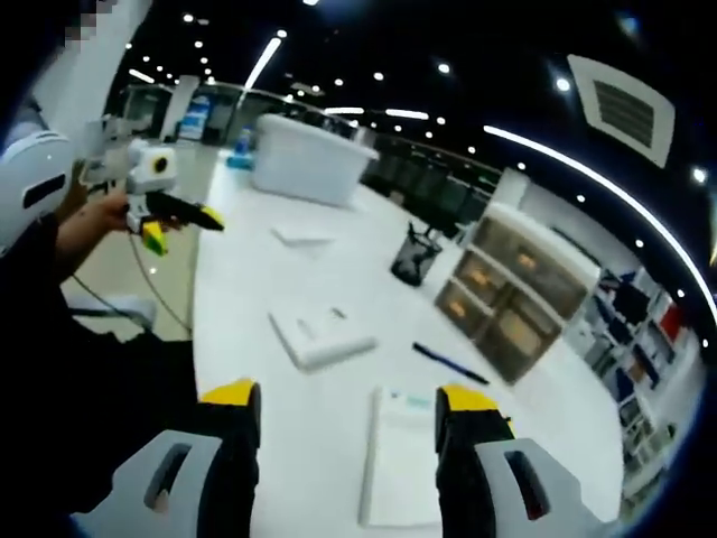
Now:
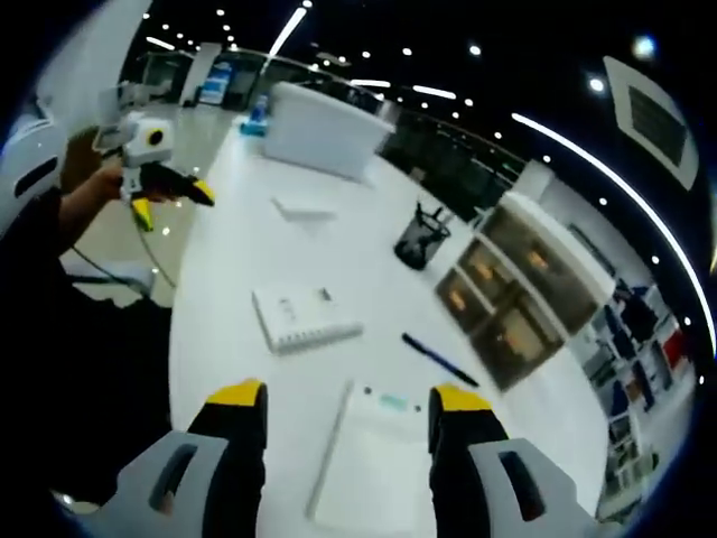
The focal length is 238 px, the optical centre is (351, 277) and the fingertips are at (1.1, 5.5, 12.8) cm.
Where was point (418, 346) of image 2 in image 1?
[428, 353]
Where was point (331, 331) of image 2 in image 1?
[349, 346]
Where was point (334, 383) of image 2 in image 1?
[361, 392]
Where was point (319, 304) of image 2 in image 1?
[335, 322]
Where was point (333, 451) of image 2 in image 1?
[375, 455]
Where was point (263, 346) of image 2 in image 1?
[289, 364]
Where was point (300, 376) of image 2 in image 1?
[329, 388]
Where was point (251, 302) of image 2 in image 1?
[270, 323]
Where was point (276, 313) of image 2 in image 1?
[296, 332]
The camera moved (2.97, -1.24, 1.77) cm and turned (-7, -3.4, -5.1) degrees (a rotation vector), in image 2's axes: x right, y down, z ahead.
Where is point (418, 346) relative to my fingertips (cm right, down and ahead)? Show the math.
In image 1: (428, 353)
Lens distortion: too large to triangulate
Depth by eye ≈ 29.3 cm
Right of the camera ≈ 8.8 cm
Down from the camera ≈ 9.1 cm
From the fingertips = (right, down, depth) - fingertips = (8.8, 9.1, 29.3) - (1.1, 5.5, 12.8) = (7.7, 3.6, 16.5) cm
Would the fingertips close on that exact spot? no
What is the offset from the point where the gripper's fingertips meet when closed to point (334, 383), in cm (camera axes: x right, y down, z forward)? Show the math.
In image 1: (361, 392)
Lens distortion: small
Corrected for the turn = (361, 392) rotated by (7, 3.4, 5.1) degrees = (366, 359)
Shift in x = 366 - 334 = 32 px
Pixels from centre = 366 - 351 = 15 px
Depth = (focal length · move right - pixels from centre · move ahead) / shift = (238 · 2.97 - 15 · 1.77) / 32 = (706.86 - 26.55) / 32 = 680.31 / 32 = 21.3 cm
Right of the camera ≈ -1.6 cm
Down from the camera ≈ 10.2 cm
From the fingertips = (right, down, depth) - fingertips = (-1.6, 10.2, 21.3) - (1.1, 5.5, 12.8) = (-2.7, 4.7, 8.5) cm
Would the fingertips close on that exact spot? no
